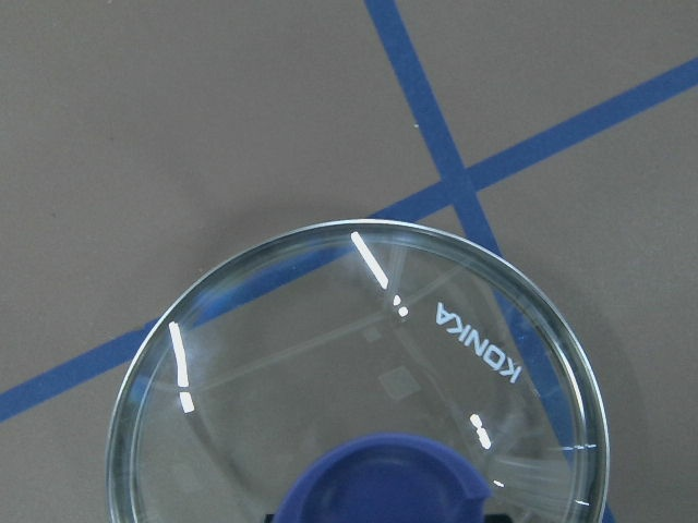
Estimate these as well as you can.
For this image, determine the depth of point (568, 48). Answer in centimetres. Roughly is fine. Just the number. 20
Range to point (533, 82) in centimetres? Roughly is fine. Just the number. 20
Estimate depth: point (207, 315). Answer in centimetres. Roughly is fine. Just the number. 20
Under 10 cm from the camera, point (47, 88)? no
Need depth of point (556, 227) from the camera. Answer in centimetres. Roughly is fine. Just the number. 20
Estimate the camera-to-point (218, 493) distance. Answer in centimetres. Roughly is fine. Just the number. 21
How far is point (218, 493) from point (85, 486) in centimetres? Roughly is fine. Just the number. 6
